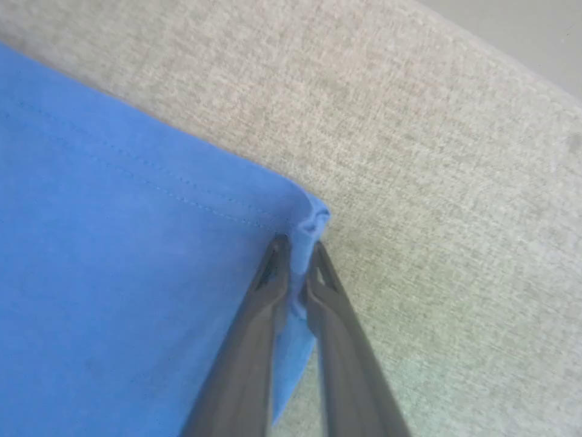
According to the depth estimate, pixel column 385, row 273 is 4 inches from the camera.
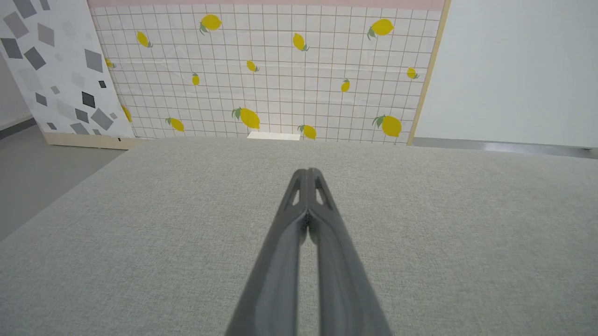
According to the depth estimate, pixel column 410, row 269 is 8 inches from the camera.
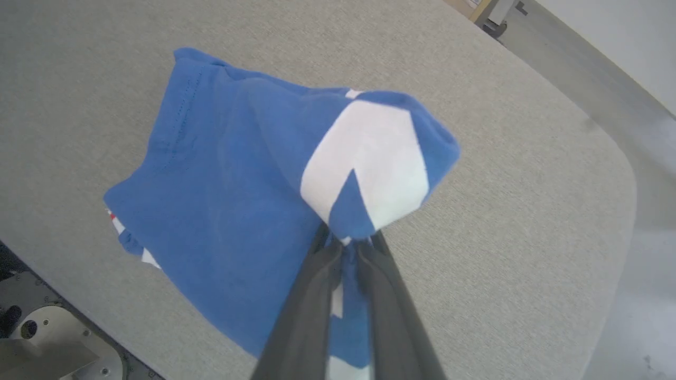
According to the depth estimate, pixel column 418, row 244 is 9 inches from the camera.
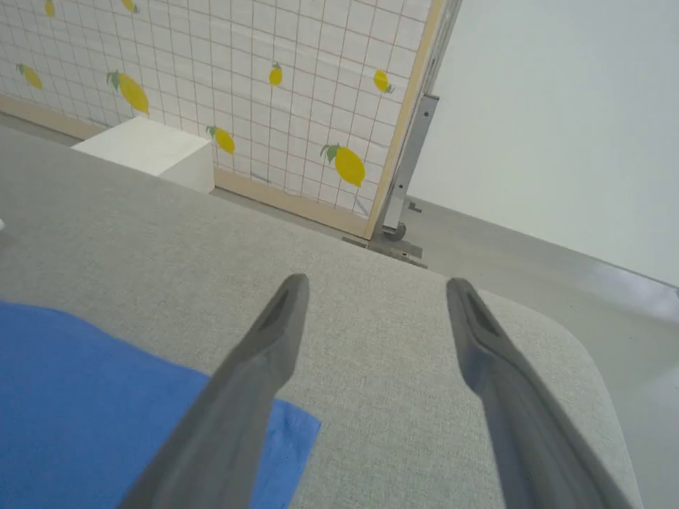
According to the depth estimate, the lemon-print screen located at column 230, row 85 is 33 inches from the camera.
